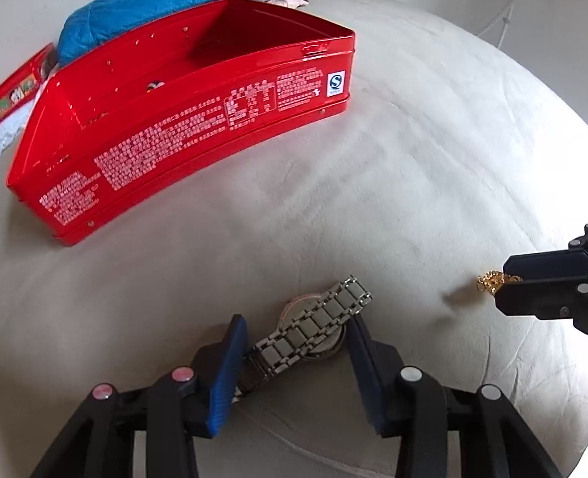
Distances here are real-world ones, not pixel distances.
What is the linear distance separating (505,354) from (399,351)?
0.068 meters

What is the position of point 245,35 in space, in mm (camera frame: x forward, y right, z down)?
(276, -60, -254)

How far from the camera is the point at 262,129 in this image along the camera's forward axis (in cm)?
17.8

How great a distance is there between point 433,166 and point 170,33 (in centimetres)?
32.6

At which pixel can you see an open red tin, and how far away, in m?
(187, 107), 0.135 m

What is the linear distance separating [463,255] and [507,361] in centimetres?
6.8

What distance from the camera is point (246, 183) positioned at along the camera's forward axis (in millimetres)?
167

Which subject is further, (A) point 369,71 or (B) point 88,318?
(A) point 369,71

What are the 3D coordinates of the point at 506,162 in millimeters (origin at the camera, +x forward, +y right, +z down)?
(187, 186, -71)

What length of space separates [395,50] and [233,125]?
0.929 ft

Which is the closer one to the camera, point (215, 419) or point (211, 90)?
point (215, 419)

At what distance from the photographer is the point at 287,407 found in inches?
4.16

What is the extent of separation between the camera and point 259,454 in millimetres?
94

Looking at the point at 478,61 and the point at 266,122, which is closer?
the point at 266,122

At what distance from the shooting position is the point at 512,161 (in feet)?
0.617

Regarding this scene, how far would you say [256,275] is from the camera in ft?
0.450

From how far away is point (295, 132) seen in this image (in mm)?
191

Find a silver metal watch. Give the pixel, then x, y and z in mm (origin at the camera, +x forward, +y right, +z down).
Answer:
(309, 327), at (118, 7, 39)

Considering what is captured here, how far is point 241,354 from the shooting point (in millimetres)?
99
